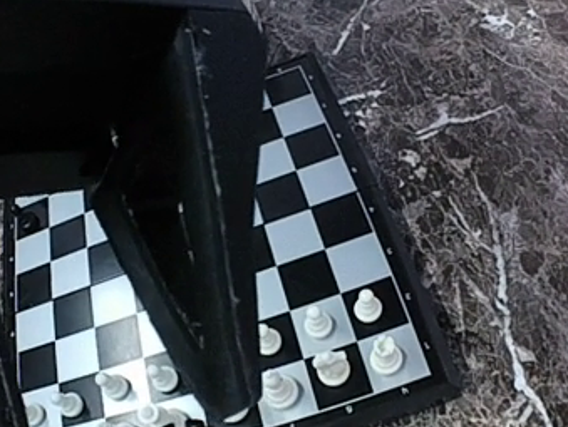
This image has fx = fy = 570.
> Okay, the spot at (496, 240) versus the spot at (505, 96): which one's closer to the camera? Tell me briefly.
The spot at (496, 240) is nearer.
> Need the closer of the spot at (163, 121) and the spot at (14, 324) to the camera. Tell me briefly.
It's the spot at (163, 121).
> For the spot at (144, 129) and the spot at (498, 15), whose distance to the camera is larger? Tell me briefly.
The spot at (498, 15), I'd say.
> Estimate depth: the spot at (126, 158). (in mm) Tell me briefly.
Looks like 135 mm.
